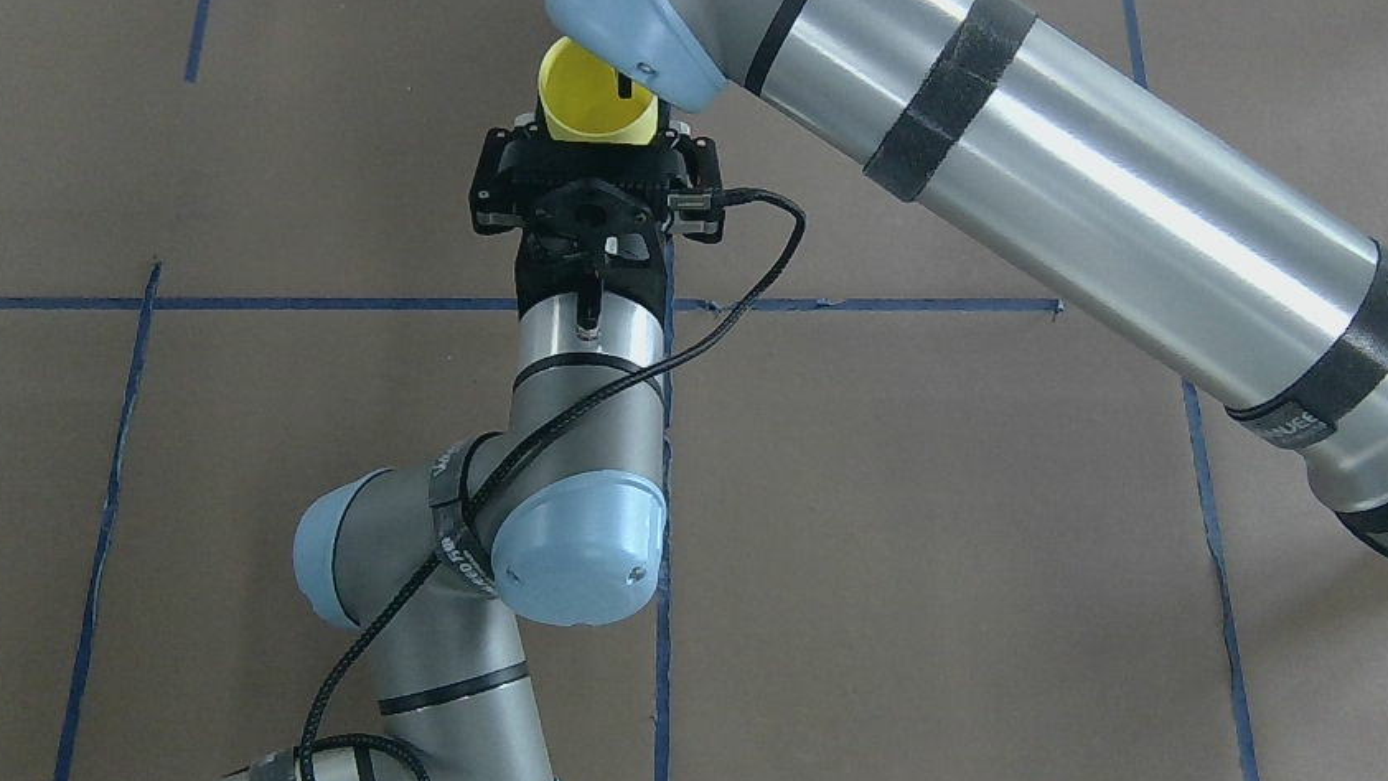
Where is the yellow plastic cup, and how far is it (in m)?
(581, 101), 0.635 m
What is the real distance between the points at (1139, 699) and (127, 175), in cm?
87.1
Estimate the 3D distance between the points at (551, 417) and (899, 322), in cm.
43.7
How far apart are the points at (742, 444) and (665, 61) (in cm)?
47.2
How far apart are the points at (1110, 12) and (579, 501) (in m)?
0.755
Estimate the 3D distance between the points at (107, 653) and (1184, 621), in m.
0.751
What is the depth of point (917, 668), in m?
0.797
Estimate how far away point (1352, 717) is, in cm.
79.2
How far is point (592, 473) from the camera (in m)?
0.509
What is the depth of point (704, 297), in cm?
89.8
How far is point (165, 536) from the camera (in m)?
0.826
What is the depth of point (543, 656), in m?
0.798
